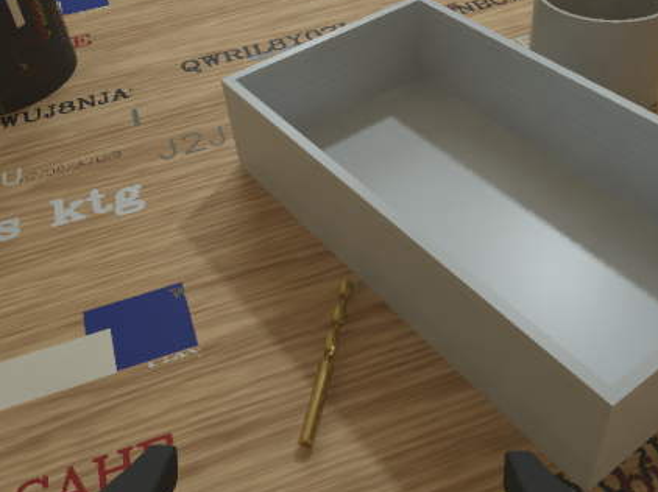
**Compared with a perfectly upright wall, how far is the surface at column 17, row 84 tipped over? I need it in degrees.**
~1 degree

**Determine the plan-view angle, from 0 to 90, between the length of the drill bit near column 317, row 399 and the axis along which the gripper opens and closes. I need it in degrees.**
~79 degrees

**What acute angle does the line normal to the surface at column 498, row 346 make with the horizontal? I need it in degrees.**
~0 degrees

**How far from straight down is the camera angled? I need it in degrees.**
~45 degrees

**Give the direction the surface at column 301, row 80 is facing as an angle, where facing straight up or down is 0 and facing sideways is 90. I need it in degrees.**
~90 degrees

